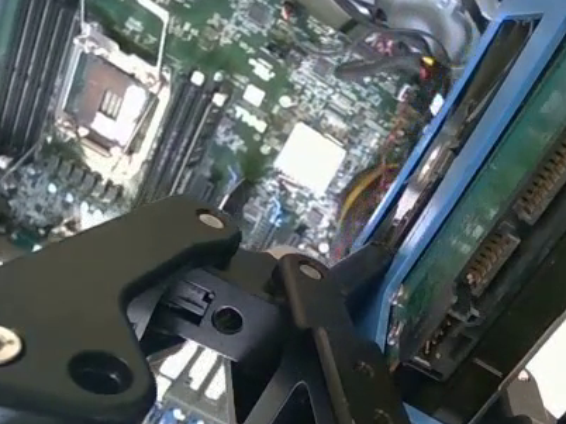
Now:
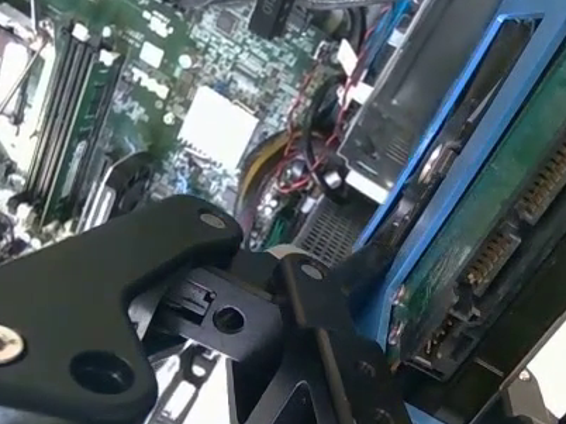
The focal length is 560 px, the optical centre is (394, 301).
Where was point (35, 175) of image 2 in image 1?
[142, 198]
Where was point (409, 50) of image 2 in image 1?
hidden
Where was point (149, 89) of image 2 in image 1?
[250, 124]
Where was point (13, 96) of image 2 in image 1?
[129, 130]
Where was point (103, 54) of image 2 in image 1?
[216, 96]
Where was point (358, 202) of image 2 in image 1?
hidden
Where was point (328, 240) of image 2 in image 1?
hidden
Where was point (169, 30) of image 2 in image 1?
[271, 74]
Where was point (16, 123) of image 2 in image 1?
[128, 153]
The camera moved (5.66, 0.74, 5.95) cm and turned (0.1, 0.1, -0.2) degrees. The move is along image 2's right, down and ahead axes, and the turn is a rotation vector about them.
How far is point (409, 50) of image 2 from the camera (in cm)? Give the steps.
Match in image 1: hidden, so can't triangulate
Estimated depth ≈ 27.1 cm
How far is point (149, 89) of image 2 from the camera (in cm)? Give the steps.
Match in image 1: (250, 124)
Lens distortion: small
Without the rotation = (250, 124) rotated by (-0.1, -0.1, 0.2) degrees = (250, 124)
Parallax in x = 250 − 149 = 101 px
Pixels from centre = 250 − 394 = -144 px
Depth = (focal length × move right − pixels from centre × move ahead) / parallax = (560 × 5.66 − (-144) × 5.95) / 101 = (3169.6 − (-856.8)) / 101 = 4026.4 / 101 = 39.9 cm
